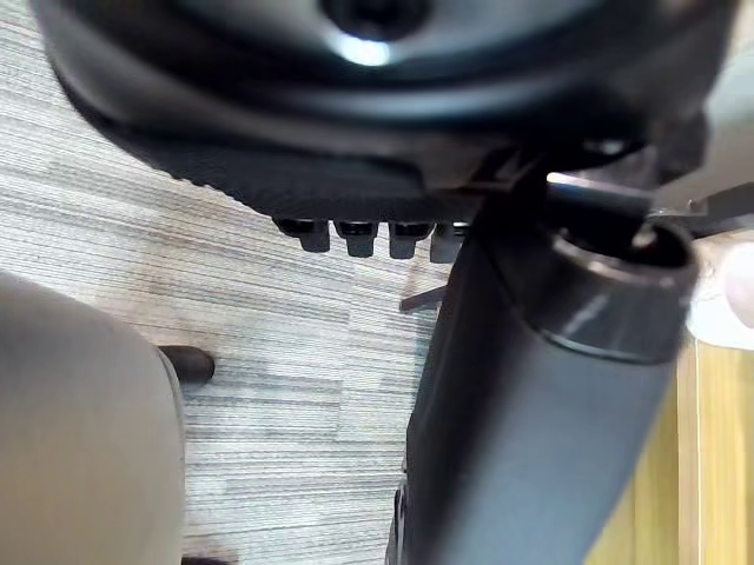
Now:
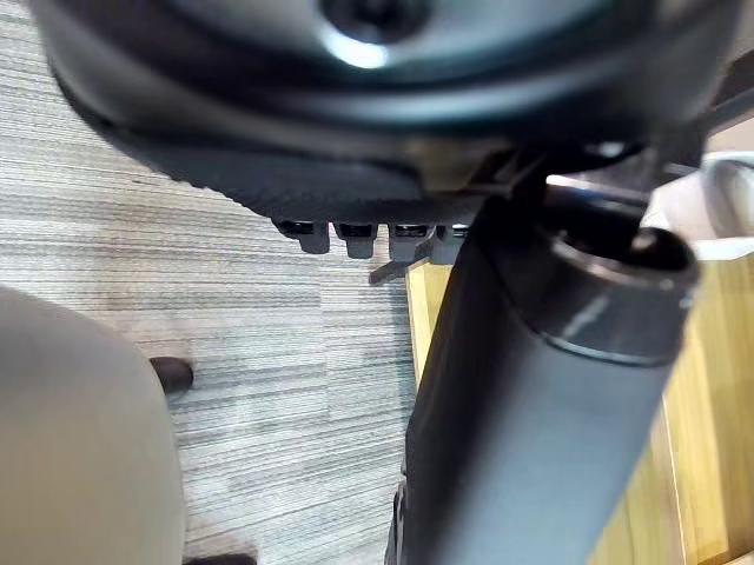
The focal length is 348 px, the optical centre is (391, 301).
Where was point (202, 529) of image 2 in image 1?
[190, 527]
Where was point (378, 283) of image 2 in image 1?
[408, 311]
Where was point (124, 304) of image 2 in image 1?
[164, 289]
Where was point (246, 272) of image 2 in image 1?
[284, 279]
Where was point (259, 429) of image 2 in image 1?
[266, 435]
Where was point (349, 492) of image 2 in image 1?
[340, 519]
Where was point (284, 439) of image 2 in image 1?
[287, 451]
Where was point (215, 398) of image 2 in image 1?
[229, 396]
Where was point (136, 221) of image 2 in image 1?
[192, 214]
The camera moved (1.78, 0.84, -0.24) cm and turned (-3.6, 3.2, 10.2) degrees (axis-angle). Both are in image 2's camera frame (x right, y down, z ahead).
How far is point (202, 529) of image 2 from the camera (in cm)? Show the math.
Match in image 1: (190, 527)
Lens distortion: small
Without the rotation = (190, 527) rotated by (3.6, -3.2, -10.2) degrees = (214, 536)
Shift in x = 214 - 202 = 12 px
Pixels from centre = 214 - 391 = -177 px
Depth = (focal length · move right - pixels from centre · move ahead) / shift = (348 · 1.78 - (-177) · (-0.24)) / 12 = (619.44 - 42.48) / 12 = 576.96 / 12 = 48.1 cm
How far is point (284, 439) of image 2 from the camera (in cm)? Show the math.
Match in image 1: (287, 451)
Lens distortion: small
Without the rotation = (287, 451) rotated by (3.6, -3.2, -10.2) degrees = (295, 445)
Shift in x = 295 - 284 = 11 px
Pixels from centre = 295 - 391 = -96 px
Depth = (focal length · move right - pixels from centre · move ahead) / shift = (348 · 1.78 - (-96) · (-0.24)) / 11 = (619.44 - 23.04) / 11 = 596.4 / 11 = 54.2 cm
